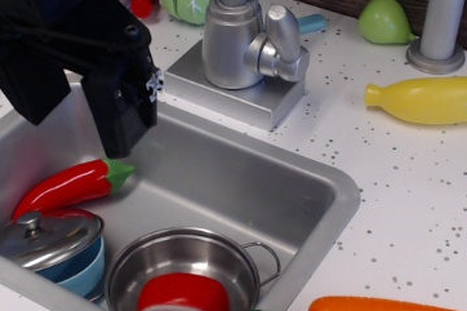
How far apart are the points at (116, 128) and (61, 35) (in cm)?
4.3
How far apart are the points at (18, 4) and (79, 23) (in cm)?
2.3
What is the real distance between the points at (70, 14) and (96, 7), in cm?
1.0
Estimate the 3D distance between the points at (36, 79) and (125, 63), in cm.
7.5
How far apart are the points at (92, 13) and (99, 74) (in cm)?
2.3
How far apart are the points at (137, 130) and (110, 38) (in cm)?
6.0
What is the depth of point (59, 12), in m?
0.297
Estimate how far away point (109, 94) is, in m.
0.303
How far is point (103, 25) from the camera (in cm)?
29.6
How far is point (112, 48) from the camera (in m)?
0.290
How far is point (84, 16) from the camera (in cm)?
30.1
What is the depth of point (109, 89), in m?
0.301
